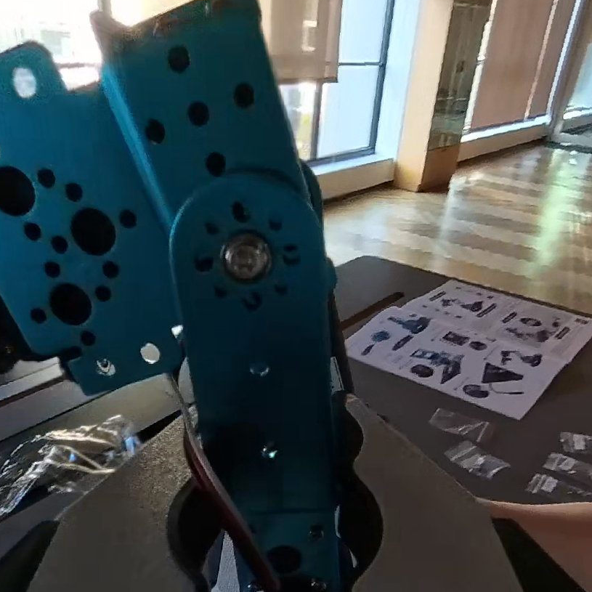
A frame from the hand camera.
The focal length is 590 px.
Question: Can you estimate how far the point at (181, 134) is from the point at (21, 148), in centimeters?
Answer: 3.1 centimeters.

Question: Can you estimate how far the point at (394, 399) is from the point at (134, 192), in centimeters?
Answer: 67.8 centimeters.

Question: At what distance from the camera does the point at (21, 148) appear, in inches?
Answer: 4.4 inches.

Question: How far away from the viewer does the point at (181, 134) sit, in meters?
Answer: 0.101 meters.

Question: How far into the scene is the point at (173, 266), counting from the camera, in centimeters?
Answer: 10.0 centimeters.

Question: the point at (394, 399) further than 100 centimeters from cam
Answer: No.

